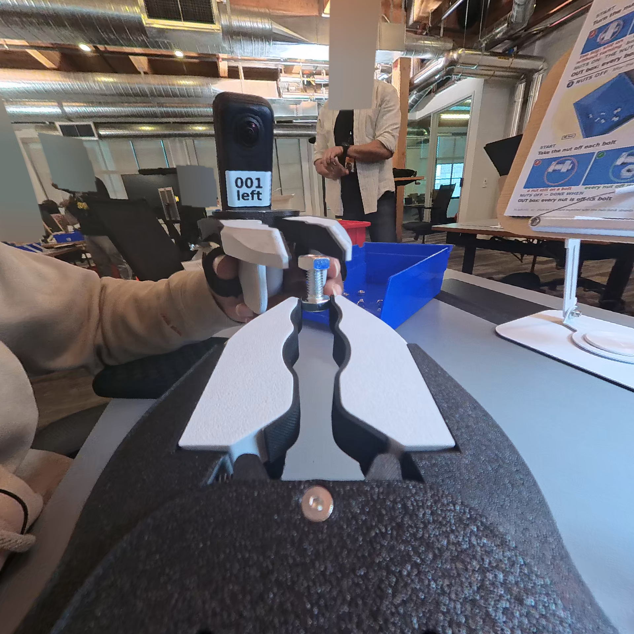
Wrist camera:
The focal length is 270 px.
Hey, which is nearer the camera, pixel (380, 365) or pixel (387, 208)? Pixel (380, 365).
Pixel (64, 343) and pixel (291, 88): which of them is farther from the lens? Pixel (291, 88).
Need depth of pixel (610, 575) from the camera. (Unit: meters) 0.15 metres.
